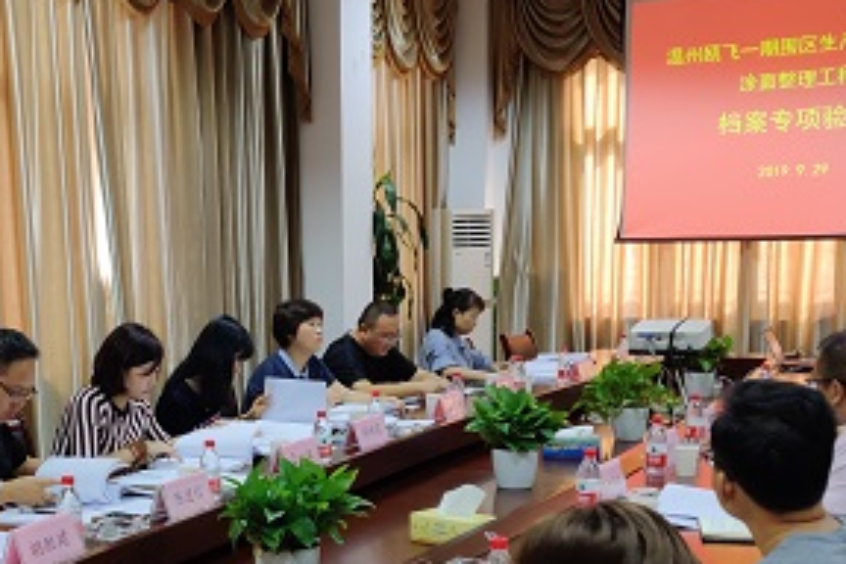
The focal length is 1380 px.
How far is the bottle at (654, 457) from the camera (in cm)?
398.9
